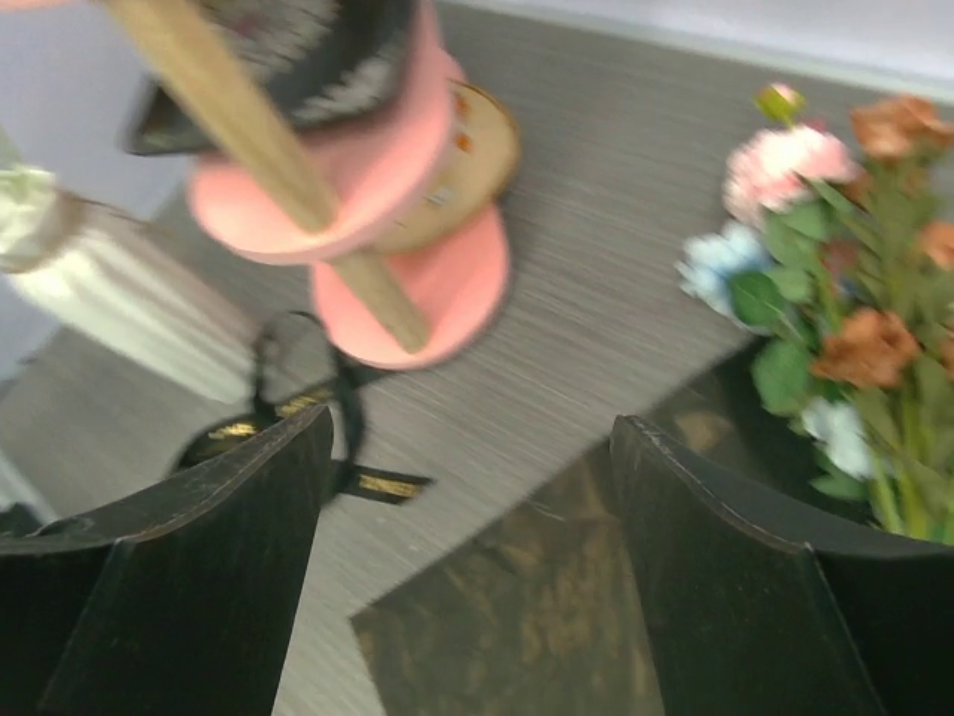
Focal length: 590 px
Prompt: If a pointer moved straight across the picture from right to left, would it pass the white ribbed vase before the pale blue bloom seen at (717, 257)?
Response: No.

Prompt: Which word wrongly describes where the white ribbed vase is relative to the pale blue bloom, left or right?
Response: Right.

Prompt: After mirroring the image left-to-right, is the brown rose seen at (872, 349) on the left or right side?
Response: Left.

Prompt: Scanning the gripper left-to-right across the camera view, does it line up with the brown rose seen at (872, 349) after or before crossing where it is now?
Response: After.

